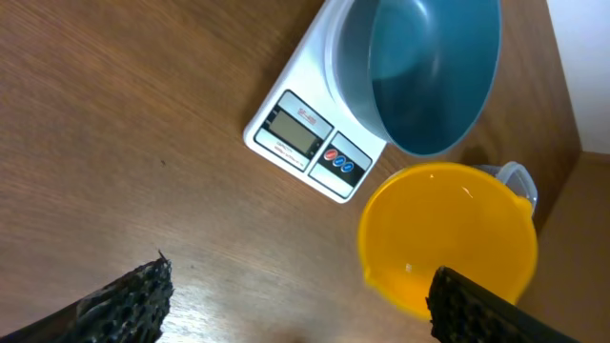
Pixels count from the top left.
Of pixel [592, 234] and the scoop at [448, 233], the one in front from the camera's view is the scoop at [448, 233].
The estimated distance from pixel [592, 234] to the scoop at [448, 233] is 923 mm.
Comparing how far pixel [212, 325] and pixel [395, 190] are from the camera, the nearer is pixel [395, 190].
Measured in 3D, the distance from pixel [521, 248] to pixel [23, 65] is 290 mm.
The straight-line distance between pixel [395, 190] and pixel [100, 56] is 215 mm.
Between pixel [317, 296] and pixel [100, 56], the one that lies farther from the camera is pixel [317, 296].
